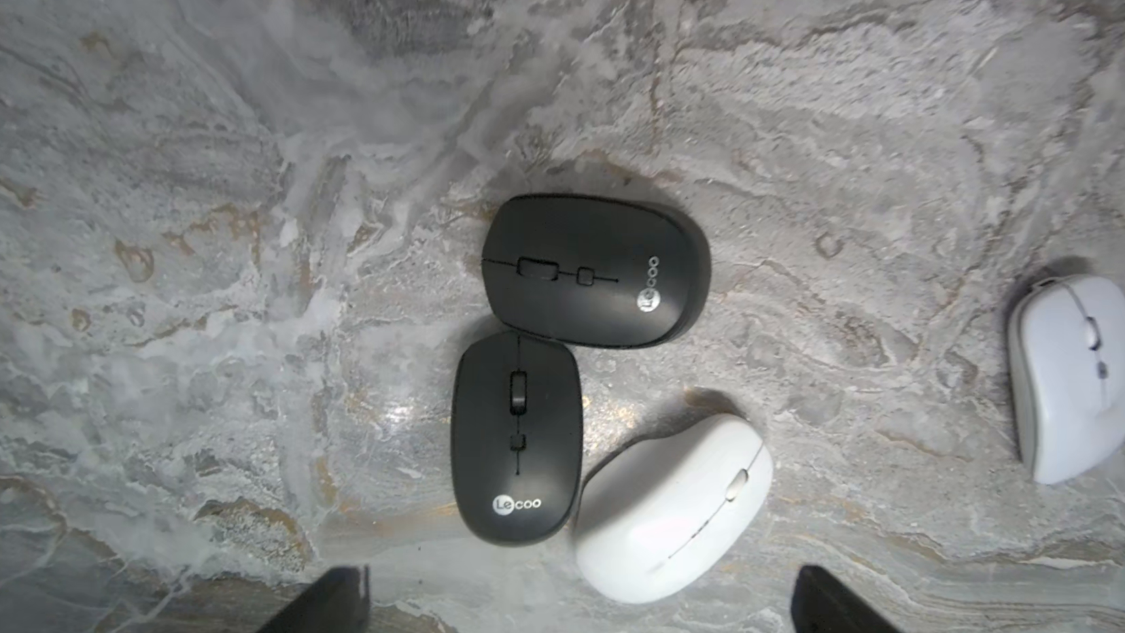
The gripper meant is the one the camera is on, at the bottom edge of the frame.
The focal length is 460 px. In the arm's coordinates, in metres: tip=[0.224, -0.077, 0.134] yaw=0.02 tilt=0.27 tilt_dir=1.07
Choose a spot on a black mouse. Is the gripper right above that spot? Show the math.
Black mouse: pixel (596, 271)
Spot straight below the gripper: (548, 407)
Gap right in the image ≈ 0.019 m
Gap up in the image ≈ 0.054 m
Image right, in the arm's axes = (cos(yaw), sin(yaw)) = (cos(0.02), sin(0.02)) = (1.000, 0.020)
Image up, in the arm's axes = (-sin(yaw), cos(yaw)) = (-0.020, 1.000)
Move = gap right × image right + gap up × image up = 0.019 × (1.000, 0.020) + 0.054 × (-0.020, 1.000) = (0.018, 0.054) m
Target = tip + move = (0.224, -0.077) + (0.018, 0.054) = (0.242, -0.023) m
Length of the move = √(0.018² + 0.054²) = 0.057 m
Lined up (within 0.02 m)? 0.057 ≥ 0.02, so no
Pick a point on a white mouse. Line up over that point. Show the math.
White mouse: pixel (673, 498)
Spot straight below the gripper: (548, 407)
Gap right in the image ≈ 0.055 m
Gap up in the image ≈ -0.043 m
Image right, in the arm's axes = (cos(yaw), sin(yaw)) = (cos(0.02), sin(0.02)) = (1.000, 0.020)
Image up, in the arm's axes = (-sin(yaw), cos(yaw)) = (-0.020, 1.000)
Move = gap right × image right + gap up × image up = 0.055 × (1.000, 0.020) + (-0.043) × (-0.020, 1.000) = (0.056, -0.042) m
Target = tip + move = (0.224, -0.077) + (0.056, -0.042) = (0.280, -0.119) m
Length of the move = √(0.056² + (-0.042)²) = 0.070 m
Lined up to begin with (within 0.02 m)? 0.070 ≥ 0.02, so no
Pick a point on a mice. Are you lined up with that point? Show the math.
Mice: pixel (1072, 331)
Spot straight below the gripper: (548, 407)
Gap right in the image ≈ 0.254 m
Gap up in the image ≈ 0.022 m
Image right, in the arm's axes = (cos(yaw), sin(yaw)) = (cos(0.02), sin(0.02)) = (1.000, 0.020)
Image up, in the arm's axes = (-sin(yaw), cos(yaw)) = (-0.020, 1.000)
Move = gap right × image right + gap up × image up = 0.254 × (1.000, 0.020) + 0.022 × (-0.020, 1.000) = (0.254, 0.027) m
Target = tip + move = (0.224, -0.077) + (0.254, 0.027) = (0.478, -0.050) m
Length of the move = √(0.254² + 0.027²) = 0.255 m
Lined up (within 0.02 m)? 0.255 ≥ 0.02, so no
